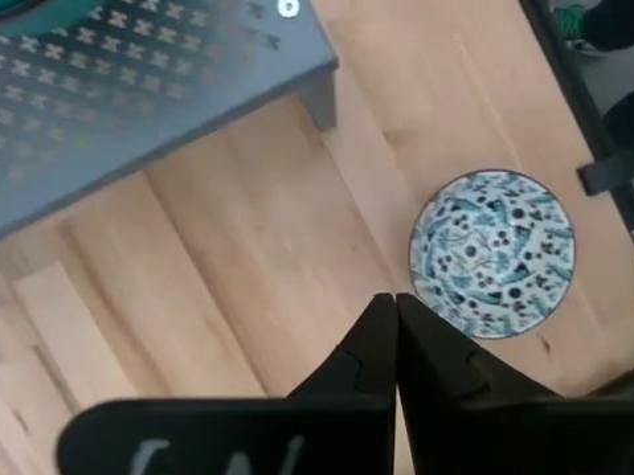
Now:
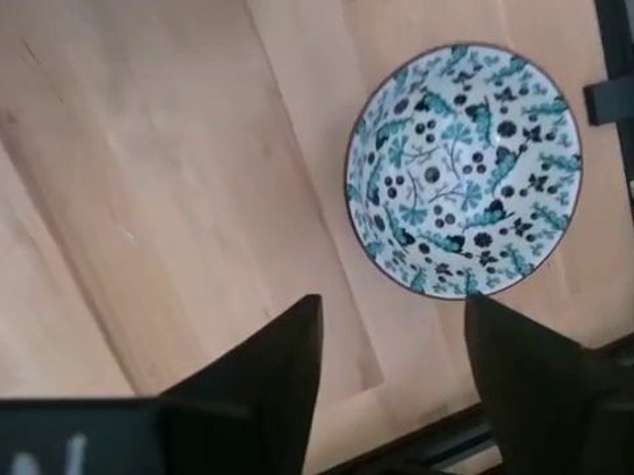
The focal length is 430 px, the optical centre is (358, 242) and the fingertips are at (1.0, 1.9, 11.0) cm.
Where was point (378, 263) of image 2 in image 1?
[442, 317]
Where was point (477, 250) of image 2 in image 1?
[511, 301]
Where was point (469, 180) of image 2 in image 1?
[498, 251]
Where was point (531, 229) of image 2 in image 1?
[547, 282]
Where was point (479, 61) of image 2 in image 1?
[487, 179]
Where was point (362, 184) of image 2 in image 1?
[421, 267]
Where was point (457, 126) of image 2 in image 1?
[483, 216]
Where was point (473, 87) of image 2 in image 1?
[488, 191]
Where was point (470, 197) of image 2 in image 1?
[501, 263]
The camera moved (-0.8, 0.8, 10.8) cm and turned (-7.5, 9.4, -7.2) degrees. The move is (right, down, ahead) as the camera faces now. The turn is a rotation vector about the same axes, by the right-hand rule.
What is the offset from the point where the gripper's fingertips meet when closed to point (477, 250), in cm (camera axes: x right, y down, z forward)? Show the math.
Same point in image 1: (511, 301)
Lens distortion: small
Without the rotation = (511, 301) rotated by (7.5, -9.4, 7.2) degrees = (430, 256)
Parallax in x = 430 - 477 = -47 px
Pixels from centre = 430 - 358 = 72 px
Depth = (focal length * move right - pixels from centre * move ahead) / parallax = (430 * (-0.8) - 72 * 10.8) / (-47) = (-344 - 777.6) / (-47) = -1121.6 / (-47) = 23.9 cm
Right of the camera = (x - centre x) * depth / focal length = (477 - 358) * 23.9 / 430 = 6.6 cm
Down from the camera = (y - centre y) * depth / focal length = (250 - 242) * 23.9 / 430 = 0.4 cm
From the fingertips = (right, down, depth) - fingertips = (6.6, 0.4, 23.9) - (1.0, 1.9, 11.0) = (5.6, -1.5, 12.9) cm
Would the fingertips close on that exact spot? no
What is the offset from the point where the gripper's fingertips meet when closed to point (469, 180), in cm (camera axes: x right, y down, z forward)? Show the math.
Same point in image 1: (498, 251)
Lens distortion: small
Without the rotation = (498, 251) rotated by (7.5, -9.4, 7.2) degrees = (425, 208)
Parallax in x = 425 - 469 = -44 px
Pixels from centre = 425 - 358 = 67 px
Depth = (focal length * move right - pixels from centre * move ahead) / parallax = (430 * (-0.8) - 67 * 10.8) / (-44) = (-344 - 723.6) / (-44) = -1067.6 / (-44) = 24.3 cm
Right of the camera = (x - centre x) * depth / focal length = (469 - 358) * 24.3 / 430 = 6.3 cm
Down from the camera = (y - centre y) * depth / focal length = (180 - 242) * 24.3 / 430 = -3.5 cm
From the fingertips = (right, down, depth) - fingertips = (6.3, -3.5, 24.3) - (1.0, 1.9, 11.0) = (5.3, -5.4, 13.3) cm
Would the fingertips close on that exact spot? no
